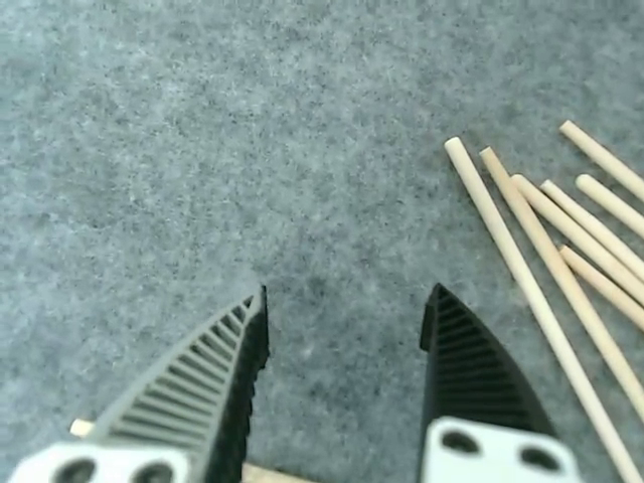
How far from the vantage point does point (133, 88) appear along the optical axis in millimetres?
169

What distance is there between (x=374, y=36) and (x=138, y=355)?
0.146m

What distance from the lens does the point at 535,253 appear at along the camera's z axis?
0.542 feet

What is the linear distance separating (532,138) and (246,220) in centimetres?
11.2

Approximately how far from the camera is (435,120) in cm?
17.2

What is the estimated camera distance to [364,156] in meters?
0.169

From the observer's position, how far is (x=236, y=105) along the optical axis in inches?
6.68

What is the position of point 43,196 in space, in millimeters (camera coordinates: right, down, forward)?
(-99, -17, 163)

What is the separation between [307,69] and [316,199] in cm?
5.0

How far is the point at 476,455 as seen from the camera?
73mm

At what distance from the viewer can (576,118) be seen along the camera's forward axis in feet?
0.571

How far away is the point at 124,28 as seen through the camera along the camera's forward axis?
0.171 meters

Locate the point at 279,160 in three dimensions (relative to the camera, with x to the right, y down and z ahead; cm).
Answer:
(-1.6, -3.1, 16.8)

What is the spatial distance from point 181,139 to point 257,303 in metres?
0.078
